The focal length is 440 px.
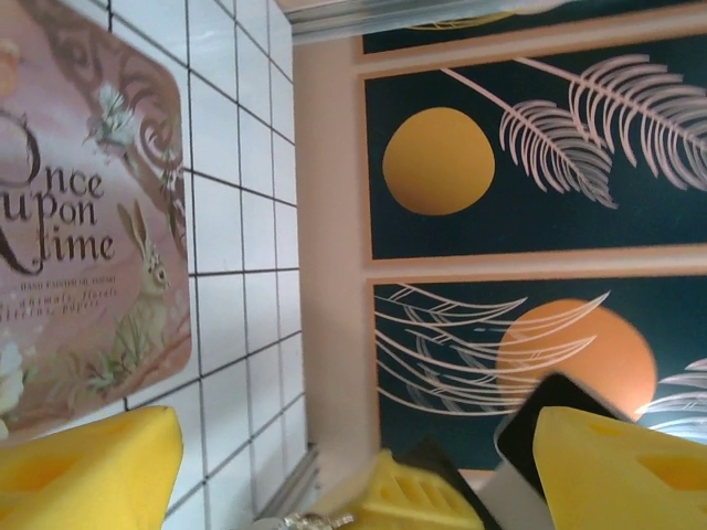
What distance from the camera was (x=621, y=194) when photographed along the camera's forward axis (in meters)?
0.650

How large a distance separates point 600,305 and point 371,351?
1.190 feet

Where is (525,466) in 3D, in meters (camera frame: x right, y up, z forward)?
(0.068, -0.077, 0.168)

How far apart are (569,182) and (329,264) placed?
0.401 metres

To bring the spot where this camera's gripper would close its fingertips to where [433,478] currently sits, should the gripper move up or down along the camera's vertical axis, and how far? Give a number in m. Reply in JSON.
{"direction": "down", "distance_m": 0.038}

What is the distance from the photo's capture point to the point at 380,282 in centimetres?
73.7

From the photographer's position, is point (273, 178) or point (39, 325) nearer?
point (39, 325)

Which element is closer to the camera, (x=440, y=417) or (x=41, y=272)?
(x=41, y=272)

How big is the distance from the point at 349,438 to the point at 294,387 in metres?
0.162

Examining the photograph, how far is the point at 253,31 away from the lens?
567 millimetres

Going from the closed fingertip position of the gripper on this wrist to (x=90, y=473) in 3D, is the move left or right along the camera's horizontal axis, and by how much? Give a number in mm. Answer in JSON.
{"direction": "left", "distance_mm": 41}

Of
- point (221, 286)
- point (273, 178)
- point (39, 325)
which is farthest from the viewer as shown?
point (273, 178)

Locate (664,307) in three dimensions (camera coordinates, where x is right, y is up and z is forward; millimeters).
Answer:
(461, -59, 637)

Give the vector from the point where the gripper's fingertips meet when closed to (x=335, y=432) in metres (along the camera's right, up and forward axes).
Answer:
(-0.029, -0.249, 0.657)

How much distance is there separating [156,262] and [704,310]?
2.397 ft

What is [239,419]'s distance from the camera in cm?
49.5

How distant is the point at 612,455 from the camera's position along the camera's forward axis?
0.070 meters

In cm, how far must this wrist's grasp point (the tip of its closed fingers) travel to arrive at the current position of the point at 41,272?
15.0

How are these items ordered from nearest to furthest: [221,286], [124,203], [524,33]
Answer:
[124,203] → [221,286] → [524,33]

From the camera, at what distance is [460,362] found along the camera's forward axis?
2.327 feet

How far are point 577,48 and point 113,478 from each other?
2.619 ft

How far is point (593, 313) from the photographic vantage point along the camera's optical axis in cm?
66.1

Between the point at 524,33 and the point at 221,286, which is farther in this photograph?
the point at 524,33

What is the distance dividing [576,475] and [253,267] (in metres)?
0.494

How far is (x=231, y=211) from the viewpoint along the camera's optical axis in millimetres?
495

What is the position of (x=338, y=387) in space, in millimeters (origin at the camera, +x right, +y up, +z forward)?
(-22, -205, 749)

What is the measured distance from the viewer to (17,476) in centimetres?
6.9
